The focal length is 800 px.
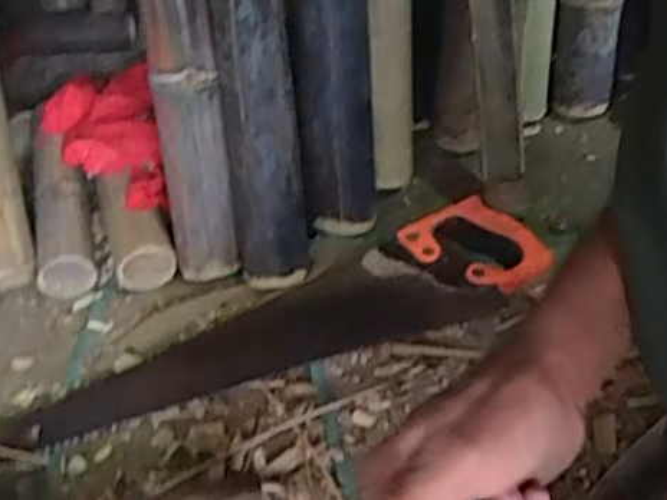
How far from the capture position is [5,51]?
3.343ft

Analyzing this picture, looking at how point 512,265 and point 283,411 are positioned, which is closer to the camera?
point 283,411

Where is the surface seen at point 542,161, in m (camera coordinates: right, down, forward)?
(0.236, -0.100, 0.902)

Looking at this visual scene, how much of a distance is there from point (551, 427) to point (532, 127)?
0.621 meters

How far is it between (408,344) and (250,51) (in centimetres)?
28.8

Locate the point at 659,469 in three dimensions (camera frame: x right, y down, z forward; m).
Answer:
(0.248, 0.167, 0.606)

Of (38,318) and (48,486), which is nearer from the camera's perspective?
(48,486)

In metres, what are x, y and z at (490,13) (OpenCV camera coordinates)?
(0.151, -0.227, 0.768)

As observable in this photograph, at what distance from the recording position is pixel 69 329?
761mm

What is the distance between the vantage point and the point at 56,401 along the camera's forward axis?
0.705 m

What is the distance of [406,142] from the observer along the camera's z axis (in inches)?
32.83

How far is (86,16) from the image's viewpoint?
3.710 ft

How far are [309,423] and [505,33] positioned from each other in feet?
1.367

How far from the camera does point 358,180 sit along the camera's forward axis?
79.4 cm

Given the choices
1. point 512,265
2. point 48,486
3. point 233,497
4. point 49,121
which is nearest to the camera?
point 233,497

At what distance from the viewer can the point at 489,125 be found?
0.777m

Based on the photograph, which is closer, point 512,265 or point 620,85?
point 512,265

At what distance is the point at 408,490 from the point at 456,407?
4.0cm

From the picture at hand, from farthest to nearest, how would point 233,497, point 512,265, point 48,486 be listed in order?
point 512,265 → point 48,486 → point 233,497

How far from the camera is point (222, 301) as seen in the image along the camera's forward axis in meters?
0.759

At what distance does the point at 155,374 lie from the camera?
697 millimetres

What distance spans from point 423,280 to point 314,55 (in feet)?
0.746

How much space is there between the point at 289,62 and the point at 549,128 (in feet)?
1.157
